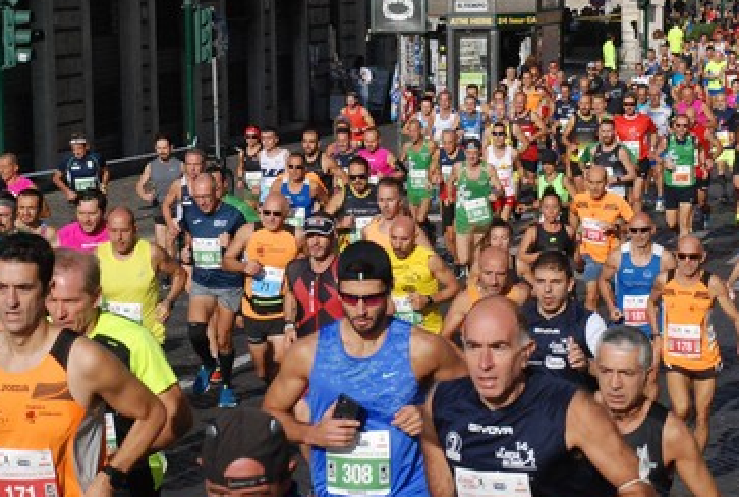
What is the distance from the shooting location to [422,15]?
29.0m

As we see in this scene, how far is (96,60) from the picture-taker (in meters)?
31.6

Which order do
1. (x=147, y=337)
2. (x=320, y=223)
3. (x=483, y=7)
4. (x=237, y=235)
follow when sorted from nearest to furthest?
(x=147, y=337)
(x=320, y=223)
(x=237, y=235)
(x=483, y=7)

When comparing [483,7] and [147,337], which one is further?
[483,7]

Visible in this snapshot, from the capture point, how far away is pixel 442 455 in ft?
20.5

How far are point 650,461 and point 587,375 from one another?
278 centimetres

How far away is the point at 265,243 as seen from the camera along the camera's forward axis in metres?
13.5

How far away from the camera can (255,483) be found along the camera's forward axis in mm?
4422

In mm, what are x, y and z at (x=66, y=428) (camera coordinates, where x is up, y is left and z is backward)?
(-588, 991, -6309)

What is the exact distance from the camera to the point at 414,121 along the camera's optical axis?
73.0 feet

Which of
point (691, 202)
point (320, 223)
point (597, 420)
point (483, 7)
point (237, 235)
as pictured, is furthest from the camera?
point (483, 7)

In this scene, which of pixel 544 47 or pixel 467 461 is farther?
pixel 544 47

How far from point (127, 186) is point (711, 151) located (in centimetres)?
1005

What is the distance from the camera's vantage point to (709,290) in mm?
11706

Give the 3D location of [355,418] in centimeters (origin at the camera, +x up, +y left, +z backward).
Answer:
(-62, 5, -707)

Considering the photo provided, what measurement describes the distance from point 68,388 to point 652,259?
6.79 metres

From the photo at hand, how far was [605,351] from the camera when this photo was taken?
7109 mm

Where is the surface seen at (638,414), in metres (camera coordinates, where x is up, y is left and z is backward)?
(-0.62, -1.01, -7.23)

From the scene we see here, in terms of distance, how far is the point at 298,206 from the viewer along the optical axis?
17.1m

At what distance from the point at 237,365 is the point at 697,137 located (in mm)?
8552

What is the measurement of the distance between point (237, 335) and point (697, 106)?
9.26m

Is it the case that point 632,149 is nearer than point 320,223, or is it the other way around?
point 320,223

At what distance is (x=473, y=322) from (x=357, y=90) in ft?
120
